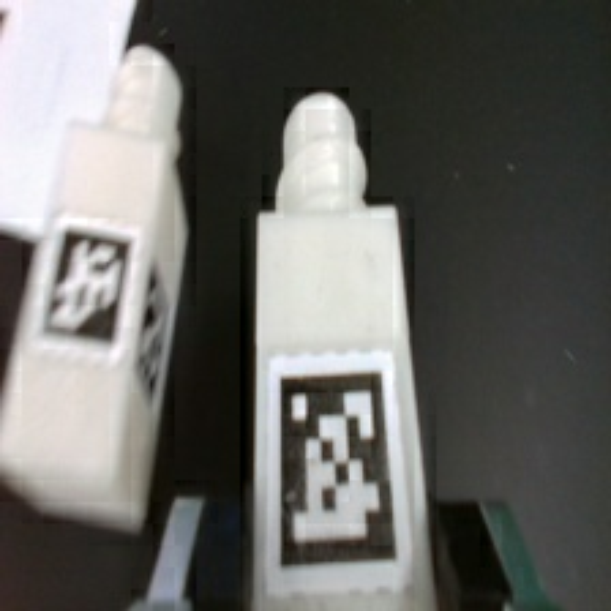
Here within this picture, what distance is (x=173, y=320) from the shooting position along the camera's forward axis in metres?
0.147

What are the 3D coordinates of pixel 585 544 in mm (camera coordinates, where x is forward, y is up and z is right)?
(142, -45, 91)

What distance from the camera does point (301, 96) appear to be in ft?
0.589

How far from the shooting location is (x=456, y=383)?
0.153m

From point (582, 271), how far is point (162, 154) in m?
0.157

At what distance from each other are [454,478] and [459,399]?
16 millimetres

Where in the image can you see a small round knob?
(323,137)

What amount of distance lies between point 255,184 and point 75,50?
81 millimetres

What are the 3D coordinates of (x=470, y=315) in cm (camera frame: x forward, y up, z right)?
(16.0, -0.3, 6.0)

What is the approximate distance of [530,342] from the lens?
6.27 inches

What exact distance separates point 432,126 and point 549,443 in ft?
0.269

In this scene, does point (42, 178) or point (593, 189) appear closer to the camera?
point (42, 178)

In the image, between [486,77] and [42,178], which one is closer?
[42,178]

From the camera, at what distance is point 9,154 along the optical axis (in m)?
0.159

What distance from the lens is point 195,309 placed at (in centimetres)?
15.1

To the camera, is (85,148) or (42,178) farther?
(42,178)

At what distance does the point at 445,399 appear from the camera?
151 millimetres

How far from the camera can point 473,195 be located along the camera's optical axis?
0.174m

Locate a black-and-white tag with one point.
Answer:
(342, 465)
